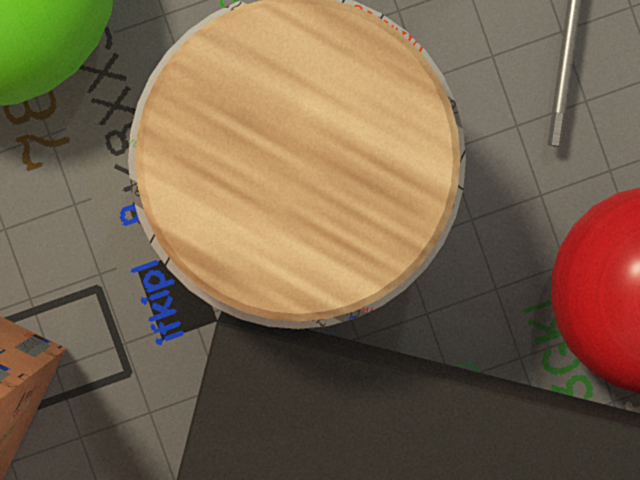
**Question:** How far is the jar seen at (296, 160) from where the picture was taken?
A) 0.778 m B) 0.189 m C) 0.384 m
**Answer:** C

**Question:** What's the depth to the point at (615, 262)?
A) 0.897 m B) 0.440 m C) 0.216 m D) 0.106 m
**Answer:** B

**Question:** How far do you reckon the point at (615, 334) is from the jar seen at (296, 160)?
A) 0.113 m B) 0.064 m
**Answer:** A

**Question:** In this picture, how far from the camera is the point at (111, 214)?
A) 0.912 m B) 0.487 m
**Answer:** B

**Question:** Estimate depth: the point at (130, 215).
A) 1.120 m B) 0.487 m C) 0.738 m
**Answer:** B

**Question:** What's the camera's distance to the point at (144, 285)?
A) 1.055 m B) 0.488 m C) 2.283 m
**Answer:** B

